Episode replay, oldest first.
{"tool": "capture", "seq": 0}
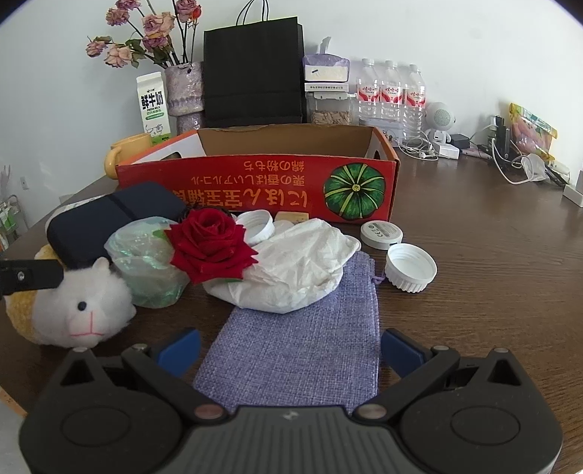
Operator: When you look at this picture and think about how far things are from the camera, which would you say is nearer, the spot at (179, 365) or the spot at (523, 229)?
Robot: The spot at (179, 365).
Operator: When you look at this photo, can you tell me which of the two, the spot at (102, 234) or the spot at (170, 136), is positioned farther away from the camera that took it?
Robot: The spot at (170, 136).
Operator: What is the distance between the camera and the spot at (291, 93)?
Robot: 60.7 cm.
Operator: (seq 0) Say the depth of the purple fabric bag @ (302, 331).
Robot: 16.4 cm.
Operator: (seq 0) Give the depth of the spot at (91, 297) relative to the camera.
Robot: 13.6 cm.
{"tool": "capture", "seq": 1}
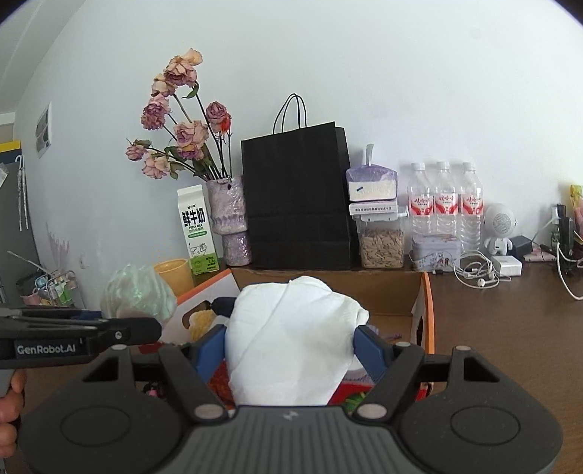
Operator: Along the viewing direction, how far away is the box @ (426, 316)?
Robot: 25.3 cm.
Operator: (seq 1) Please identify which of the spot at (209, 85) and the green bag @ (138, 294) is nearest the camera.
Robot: The green bag @ (138, 294).
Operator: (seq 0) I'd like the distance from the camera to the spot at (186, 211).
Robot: 25.1 cm.
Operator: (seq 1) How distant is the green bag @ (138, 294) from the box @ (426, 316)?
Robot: 26.3 cm.
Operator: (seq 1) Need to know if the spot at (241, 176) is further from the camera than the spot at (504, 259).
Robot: Yes.
